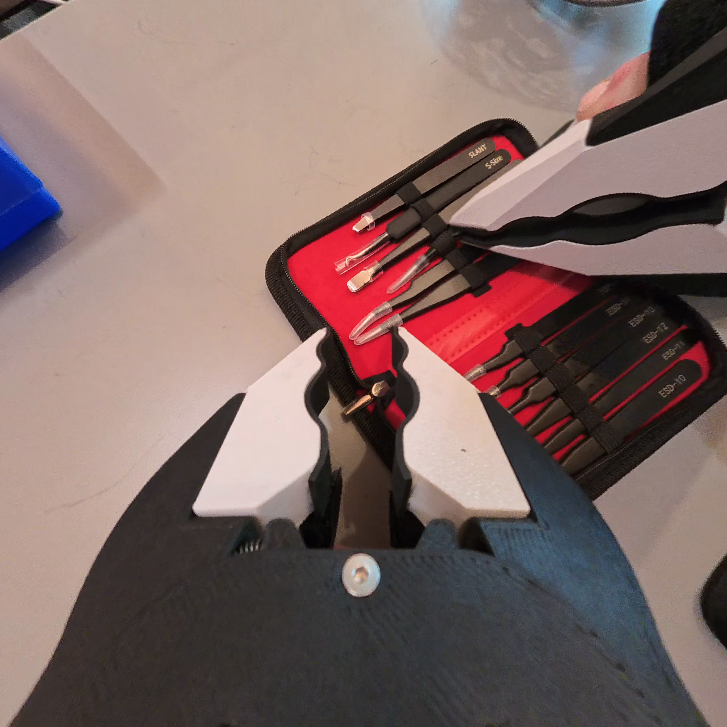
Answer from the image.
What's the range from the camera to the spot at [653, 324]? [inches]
6.0
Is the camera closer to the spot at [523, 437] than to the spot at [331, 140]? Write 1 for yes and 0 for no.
1
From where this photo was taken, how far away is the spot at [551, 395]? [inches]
5.7
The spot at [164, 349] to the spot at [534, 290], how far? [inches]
7.6
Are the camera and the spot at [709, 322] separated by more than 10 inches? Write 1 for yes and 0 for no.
0
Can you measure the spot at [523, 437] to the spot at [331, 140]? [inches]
7.8
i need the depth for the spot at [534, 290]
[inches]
6.2
